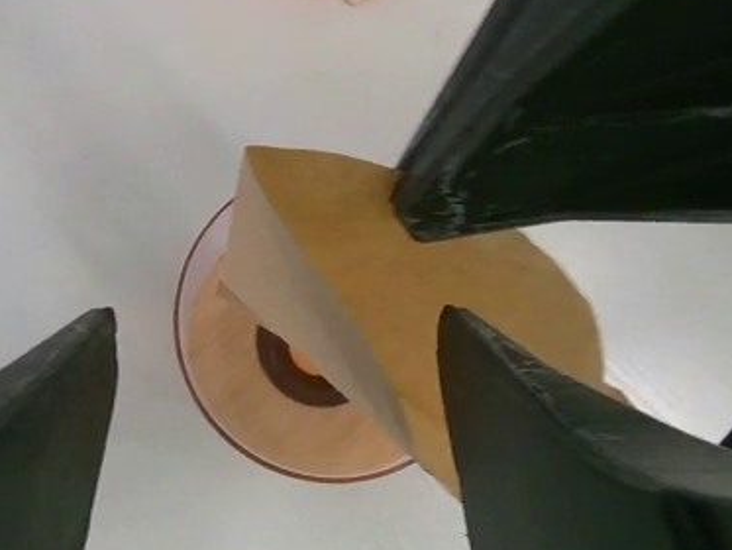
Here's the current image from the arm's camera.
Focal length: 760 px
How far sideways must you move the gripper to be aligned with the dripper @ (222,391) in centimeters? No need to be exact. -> 3 to the left
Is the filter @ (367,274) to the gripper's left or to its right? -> right
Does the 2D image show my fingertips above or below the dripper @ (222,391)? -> above
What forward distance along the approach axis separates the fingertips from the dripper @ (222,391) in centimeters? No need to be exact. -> 7
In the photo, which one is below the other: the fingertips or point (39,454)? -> point (39,454)
